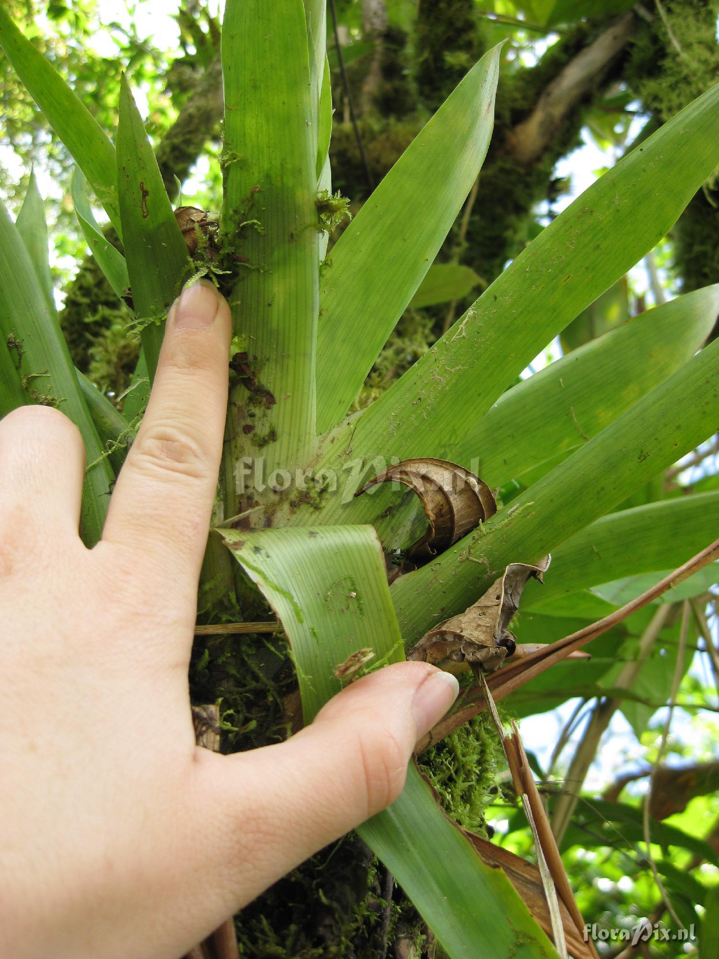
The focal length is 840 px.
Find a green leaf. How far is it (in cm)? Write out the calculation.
Position in the image: (398, 239)
Edge pixels: (317, 426), (498, 47)
Apparent size = sqrt((498 - 317)**2 + (426 - 47)**2) = 420 px
True size ~ 12.7 cm
Depth = focal length * true size / apparent size = 840 * 12.7 / 420 = 25.4 cm
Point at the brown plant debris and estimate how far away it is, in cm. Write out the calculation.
Position in the image: (481, 624)
Edge pixels: (426, 661), (549, 561)
Apparent size = sqrt((549 - 426)**2 + (661 - 561)**2) = 159 px
True size ~ 4.1 cm
Depth = focal length * true size / apparent size = 840 * 4.1 / 159 = 21.7 cm
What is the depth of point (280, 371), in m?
0.24
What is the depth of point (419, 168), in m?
0.25
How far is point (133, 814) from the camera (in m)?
0.17
